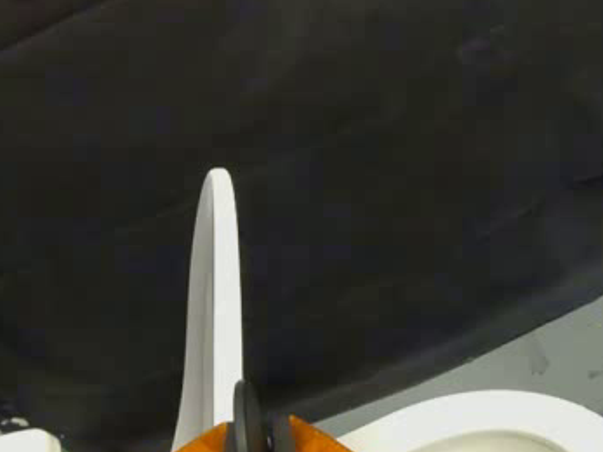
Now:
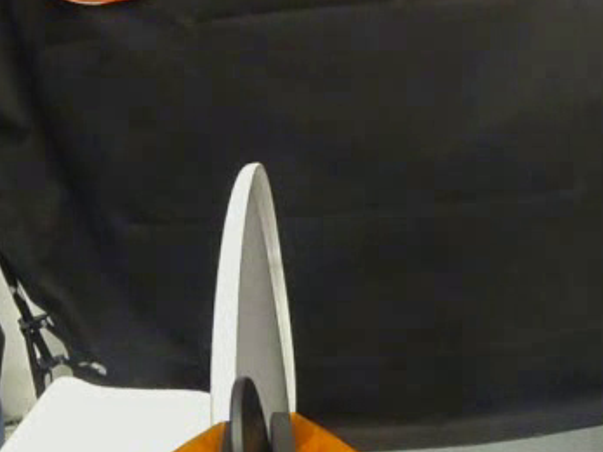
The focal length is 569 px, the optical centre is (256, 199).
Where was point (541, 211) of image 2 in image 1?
[366, 147]
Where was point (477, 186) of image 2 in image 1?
[288, 144]
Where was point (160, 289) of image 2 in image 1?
[39, 333]
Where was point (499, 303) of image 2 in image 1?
[367, 248]
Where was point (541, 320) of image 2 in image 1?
[419, 252]
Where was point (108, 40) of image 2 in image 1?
out of view
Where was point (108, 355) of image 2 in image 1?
[24, 407]
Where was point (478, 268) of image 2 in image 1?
[328, 221]
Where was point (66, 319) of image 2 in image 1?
out of view
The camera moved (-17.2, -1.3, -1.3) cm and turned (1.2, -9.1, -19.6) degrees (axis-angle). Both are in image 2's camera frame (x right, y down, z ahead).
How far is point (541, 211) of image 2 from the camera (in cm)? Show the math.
Same point in image 1: (366, 147)
Lens distortion: too large to triangulate
Depth by eye: about 105.0 cm
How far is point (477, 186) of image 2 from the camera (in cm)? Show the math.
Same point in image 1: (288, 144)
Lens distortion: too large to triangulate
Depth by eye: about 104.9 cm
